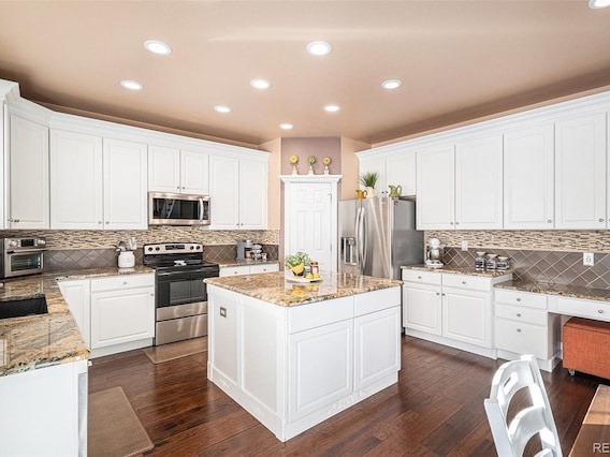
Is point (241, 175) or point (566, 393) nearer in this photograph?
point (566, 393)

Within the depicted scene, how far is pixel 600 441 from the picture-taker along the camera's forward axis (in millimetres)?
1024

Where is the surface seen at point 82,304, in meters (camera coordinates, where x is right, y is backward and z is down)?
(-2.26, -3.60, 0.77)

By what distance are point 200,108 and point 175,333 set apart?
8.68ft

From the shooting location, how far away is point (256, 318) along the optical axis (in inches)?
99.2

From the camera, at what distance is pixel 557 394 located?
2.78 metres

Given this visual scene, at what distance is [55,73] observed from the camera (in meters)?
3.11

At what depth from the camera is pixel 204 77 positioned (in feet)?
10.3

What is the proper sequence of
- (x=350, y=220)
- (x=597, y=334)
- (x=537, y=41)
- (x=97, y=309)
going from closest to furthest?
(x=537, y=41) < (x=597, y=334) < (x=97, y=309) < (x=350, y=220)

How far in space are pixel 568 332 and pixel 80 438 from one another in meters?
3.69

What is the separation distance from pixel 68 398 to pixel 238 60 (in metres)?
2.50

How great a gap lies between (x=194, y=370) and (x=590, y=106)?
14.6 feet

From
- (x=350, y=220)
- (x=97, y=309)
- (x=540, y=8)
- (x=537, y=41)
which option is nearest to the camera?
(x=540, y=8)

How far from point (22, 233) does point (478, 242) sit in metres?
5.22

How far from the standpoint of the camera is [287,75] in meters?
3.05

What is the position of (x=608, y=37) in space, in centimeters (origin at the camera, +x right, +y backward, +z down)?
(215, -235, -136)

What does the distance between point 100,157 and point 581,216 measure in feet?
16.5

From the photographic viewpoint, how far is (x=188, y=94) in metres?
3.56

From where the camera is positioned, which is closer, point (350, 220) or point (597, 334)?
point (597, 334)

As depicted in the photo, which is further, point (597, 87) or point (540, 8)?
point (597, 87)

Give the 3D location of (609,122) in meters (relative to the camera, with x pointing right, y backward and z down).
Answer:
(2.71, -2.95, -0.94)

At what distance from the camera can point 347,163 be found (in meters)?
5.10

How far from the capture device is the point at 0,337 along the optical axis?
5.24ft
